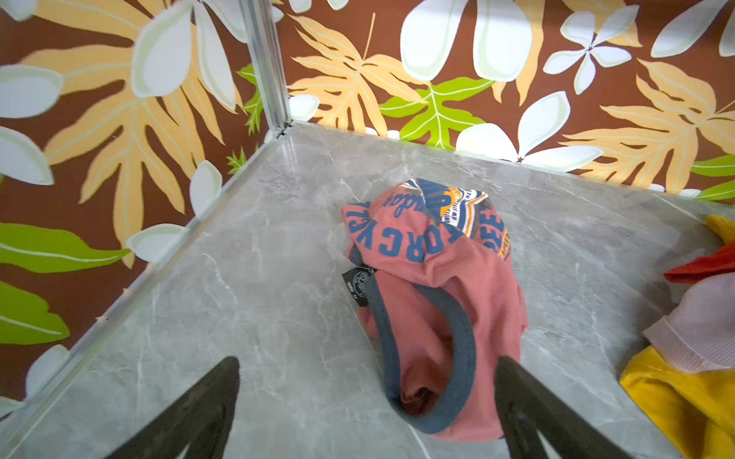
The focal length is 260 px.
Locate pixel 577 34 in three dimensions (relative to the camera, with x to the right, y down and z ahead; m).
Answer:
(0.278, -0.237, 0.338)

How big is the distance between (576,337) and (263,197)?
0.411m

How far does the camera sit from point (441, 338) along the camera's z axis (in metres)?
0.212

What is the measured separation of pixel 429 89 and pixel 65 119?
1.481ft

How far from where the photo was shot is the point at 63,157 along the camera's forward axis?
240 millimetres

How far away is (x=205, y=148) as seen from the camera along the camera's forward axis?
39.7cm

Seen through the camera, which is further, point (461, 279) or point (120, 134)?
point (120, 134)

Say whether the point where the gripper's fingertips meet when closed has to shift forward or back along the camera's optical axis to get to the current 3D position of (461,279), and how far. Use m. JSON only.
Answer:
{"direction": "forward", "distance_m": 0.113}

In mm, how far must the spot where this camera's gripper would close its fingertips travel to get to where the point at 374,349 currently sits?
171

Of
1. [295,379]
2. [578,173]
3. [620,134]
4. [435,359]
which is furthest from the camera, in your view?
[578,173]

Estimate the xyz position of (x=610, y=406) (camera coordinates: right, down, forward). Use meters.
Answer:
(0.218, 0.150, 0.229)

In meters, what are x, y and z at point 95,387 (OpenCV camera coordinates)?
(-0.239, 0.133, 0.227)

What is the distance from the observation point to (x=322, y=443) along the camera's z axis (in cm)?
20.8

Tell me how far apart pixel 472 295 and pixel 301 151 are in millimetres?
360

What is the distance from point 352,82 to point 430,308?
40.3 centimetres

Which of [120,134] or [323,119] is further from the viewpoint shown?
[323,119]

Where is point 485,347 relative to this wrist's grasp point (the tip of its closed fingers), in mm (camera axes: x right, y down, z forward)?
(91, 35, 102)

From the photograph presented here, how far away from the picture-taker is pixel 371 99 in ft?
1.568

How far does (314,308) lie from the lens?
277 mm

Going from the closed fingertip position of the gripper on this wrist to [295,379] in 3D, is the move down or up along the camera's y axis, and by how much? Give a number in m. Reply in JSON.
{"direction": "down", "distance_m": 0.080}

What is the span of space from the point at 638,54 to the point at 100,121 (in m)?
0.639

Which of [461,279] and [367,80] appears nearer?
[461,279]

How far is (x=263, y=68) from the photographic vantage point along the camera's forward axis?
0.463 meters

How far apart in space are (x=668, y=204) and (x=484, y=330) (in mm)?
434

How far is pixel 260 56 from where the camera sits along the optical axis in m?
0.449

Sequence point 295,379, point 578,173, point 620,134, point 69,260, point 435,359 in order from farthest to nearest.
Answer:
point 578,173 → point 620,134 → point 69,260 → point 295,379 → point 435,359

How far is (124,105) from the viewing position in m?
0.278
